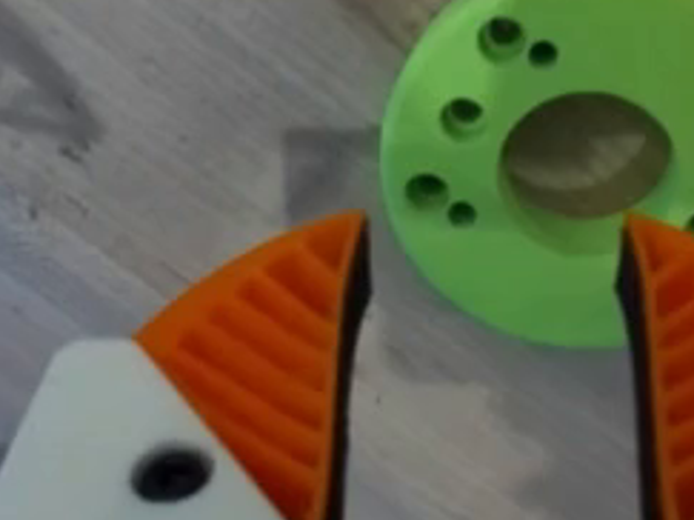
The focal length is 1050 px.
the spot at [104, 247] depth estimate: 26.9 centimetres
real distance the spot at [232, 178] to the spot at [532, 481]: 11.3 centimetres
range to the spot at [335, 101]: 23.9 centimetres
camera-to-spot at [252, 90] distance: 24.1 centimetres
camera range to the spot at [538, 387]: 26.6 centimetres
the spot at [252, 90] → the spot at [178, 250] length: 4.8 centimetres
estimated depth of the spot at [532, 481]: 28.0 centimetres
